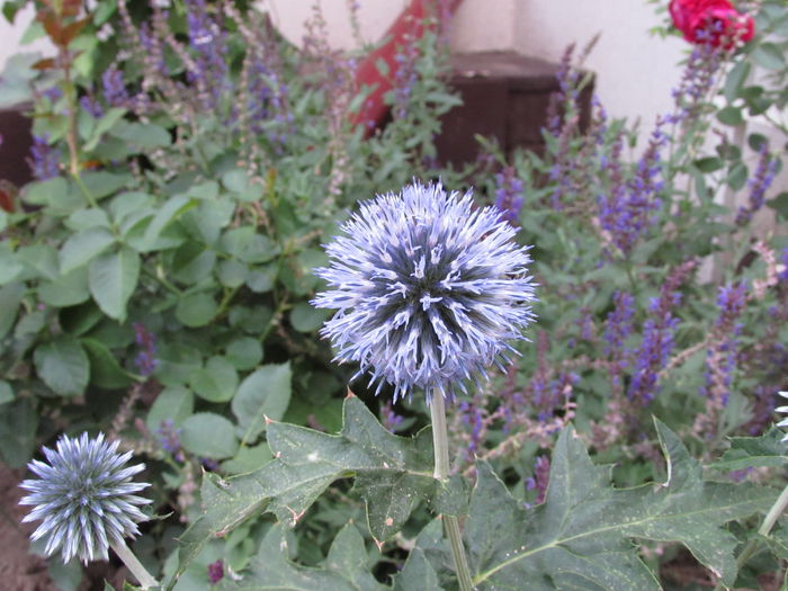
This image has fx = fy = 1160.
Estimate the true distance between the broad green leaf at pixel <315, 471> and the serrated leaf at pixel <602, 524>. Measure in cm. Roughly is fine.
7
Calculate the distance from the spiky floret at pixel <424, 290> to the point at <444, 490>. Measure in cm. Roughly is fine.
4
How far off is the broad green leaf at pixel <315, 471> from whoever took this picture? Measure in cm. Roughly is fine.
24
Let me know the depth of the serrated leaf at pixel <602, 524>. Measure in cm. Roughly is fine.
26
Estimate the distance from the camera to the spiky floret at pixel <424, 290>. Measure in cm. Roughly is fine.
25
